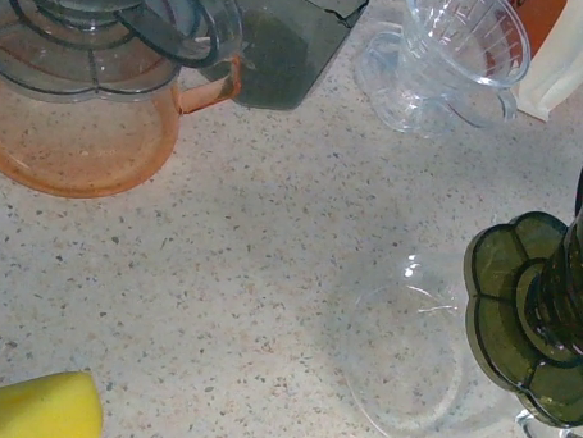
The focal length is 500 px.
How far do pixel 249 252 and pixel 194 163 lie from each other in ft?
0.210

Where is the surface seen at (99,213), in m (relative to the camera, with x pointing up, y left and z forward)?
(0.003, 0.102, 0.276)

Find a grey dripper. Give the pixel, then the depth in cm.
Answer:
(54,4), 18.3 cm

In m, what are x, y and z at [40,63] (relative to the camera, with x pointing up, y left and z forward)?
(0.059, 0.094, 0.196)

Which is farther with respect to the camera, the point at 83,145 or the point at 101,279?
the point at 83,145

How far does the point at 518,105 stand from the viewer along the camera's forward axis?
449mm

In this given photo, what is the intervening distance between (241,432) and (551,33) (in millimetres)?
398

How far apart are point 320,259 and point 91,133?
0.152 metres

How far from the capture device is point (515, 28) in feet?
1.160

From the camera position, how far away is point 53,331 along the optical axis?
246 mm

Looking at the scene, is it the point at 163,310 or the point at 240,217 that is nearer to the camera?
the point at 163,310

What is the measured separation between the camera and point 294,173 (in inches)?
13.03

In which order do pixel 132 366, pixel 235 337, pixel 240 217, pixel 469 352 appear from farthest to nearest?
pixel 469 352 → pixel 240 217 → pixel 235 337 → pixel 132 366

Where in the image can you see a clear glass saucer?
(401, 363)

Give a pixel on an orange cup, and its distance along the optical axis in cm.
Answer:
(54, 132), 28.3 cm

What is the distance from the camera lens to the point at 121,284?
0.871 feet

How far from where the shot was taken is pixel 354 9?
27.1 cm

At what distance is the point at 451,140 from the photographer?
40.0 centimetres

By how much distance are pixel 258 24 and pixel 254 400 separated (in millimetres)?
202

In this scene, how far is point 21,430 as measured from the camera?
0.077m
